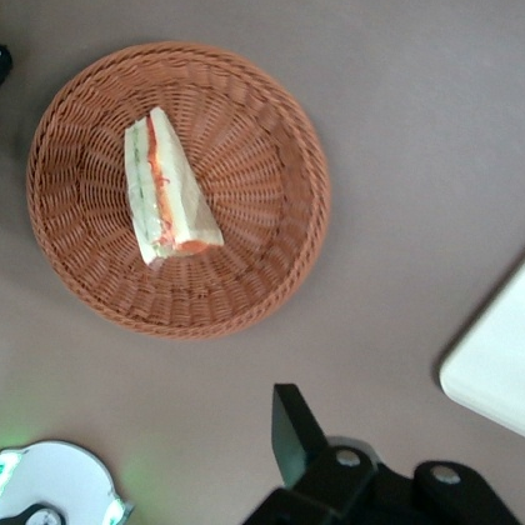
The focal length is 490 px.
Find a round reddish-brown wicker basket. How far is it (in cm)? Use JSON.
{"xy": [290, 250], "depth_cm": 48.0}
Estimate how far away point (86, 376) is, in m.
0.611
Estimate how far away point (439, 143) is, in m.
0.467
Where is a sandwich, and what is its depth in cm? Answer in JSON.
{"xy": [165, 188], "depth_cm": 41.6}
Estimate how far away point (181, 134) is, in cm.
47.9
